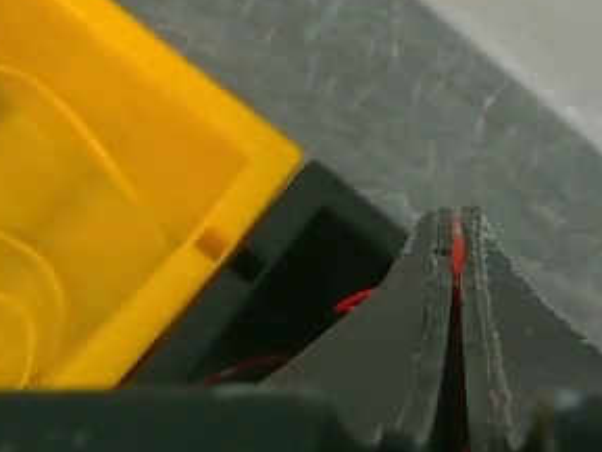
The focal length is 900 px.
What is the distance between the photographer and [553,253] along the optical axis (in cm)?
34.2

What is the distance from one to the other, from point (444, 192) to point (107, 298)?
0.413 feet

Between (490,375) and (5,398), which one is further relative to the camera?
(490,375)

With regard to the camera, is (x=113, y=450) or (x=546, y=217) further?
(x=546, y=217)

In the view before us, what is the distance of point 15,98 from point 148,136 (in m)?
0.059

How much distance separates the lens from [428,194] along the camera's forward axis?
0.334m

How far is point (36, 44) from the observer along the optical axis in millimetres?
249

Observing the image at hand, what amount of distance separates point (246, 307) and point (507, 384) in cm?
14.4

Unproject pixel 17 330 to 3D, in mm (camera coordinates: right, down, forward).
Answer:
(-78, 28, 276)

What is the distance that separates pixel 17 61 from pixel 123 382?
0.104 meters

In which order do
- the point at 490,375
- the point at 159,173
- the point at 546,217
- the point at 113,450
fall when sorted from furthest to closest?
1. the point at 546,217
2. the point at 159,173
3. the point at 490,375
4. the point at 113,450

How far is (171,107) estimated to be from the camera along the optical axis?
0.236m

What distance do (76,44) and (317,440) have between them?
8.67 inches

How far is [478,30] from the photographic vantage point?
1.192 feet

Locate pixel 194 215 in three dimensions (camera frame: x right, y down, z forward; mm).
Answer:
(-29, -3, 265)

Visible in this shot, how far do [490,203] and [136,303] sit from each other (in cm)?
17.0

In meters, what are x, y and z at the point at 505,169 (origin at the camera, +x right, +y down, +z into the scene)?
(0.081, -0.022, 0.348)

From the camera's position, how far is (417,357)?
0.086m

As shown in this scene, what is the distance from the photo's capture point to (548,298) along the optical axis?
334 mm

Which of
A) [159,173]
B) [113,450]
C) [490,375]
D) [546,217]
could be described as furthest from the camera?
[546,217]

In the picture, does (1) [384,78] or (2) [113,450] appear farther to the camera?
(1) [384,78]

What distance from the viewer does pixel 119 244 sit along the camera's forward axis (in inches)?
11.48

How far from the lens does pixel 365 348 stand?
90 mm
